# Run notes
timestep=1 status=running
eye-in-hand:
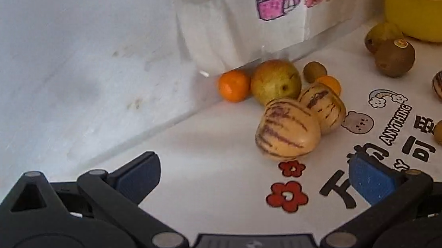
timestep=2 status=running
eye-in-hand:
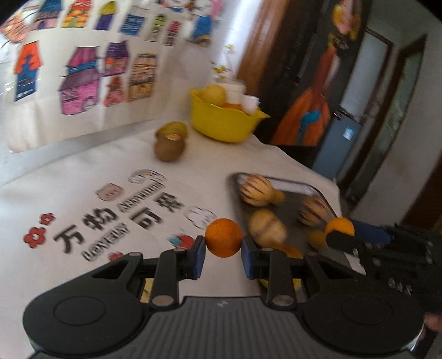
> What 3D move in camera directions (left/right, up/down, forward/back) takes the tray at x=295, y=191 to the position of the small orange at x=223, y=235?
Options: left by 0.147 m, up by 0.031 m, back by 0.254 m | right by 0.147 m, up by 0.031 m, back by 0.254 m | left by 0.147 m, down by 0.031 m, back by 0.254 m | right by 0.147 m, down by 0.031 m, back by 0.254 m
left by 0.147 m, down by 0.031 m, back by 0.254 m
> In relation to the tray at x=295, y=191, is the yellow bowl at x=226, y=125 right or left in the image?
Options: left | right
left
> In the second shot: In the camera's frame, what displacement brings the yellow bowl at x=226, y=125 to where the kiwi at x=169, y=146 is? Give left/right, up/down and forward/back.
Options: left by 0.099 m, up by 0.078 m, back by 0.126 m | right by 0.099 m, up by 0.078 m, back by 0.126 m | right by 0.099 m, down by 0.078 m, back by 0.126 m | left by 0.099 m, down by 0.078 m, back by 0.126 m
left by 0.099 m, down by 0.078 m, back by 0.126 m
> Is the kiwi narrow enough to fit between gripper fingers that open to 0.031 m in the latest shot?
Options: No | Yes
No
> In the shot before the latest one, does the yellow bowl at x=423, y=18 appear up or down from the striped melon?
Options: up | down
up
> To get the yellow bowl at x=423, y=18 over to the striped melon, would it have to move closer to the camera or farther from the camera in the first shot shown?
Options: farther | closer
closer
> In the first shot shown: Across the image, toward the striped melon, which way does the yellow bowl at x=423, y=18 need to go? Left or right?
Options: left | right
left
